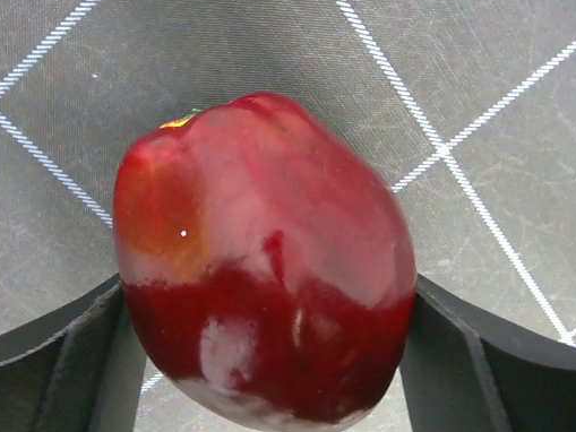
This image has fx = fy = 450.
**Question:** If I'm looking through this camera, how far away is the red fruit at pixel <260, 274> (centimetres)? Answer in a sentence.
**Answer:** The z-distance from the camera to the red fruit at pixel <260, 274> is 9.2 centimetres.

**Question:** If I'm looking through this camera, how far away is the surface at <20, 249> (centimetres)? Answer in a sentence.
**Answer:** The z-distance from the camera to the surface at <20, 249> is 15.0 centimetres.

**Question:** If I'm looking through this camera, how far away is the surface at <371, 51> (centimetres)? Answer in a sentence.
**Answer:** The z-distance from the camera to the surface at <371, 51> is 14.3 centimetres.

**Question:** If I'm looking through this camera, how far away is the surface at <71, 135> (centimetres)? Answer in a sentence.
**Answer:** The z-distance from the camera to the surface at <71, 135> is 14.0 centimetres.

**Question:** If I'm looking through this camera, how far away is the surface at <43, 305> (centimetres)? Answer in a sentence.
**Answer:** The z-distance from the camera to the surface at <43, 305> is 15.8 centimetres.

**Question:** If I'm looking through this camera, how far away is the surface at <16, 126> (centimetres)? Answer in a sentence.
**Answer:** The z-distance from the camera to the surface at <16, 126> is 13.7 centimetres.

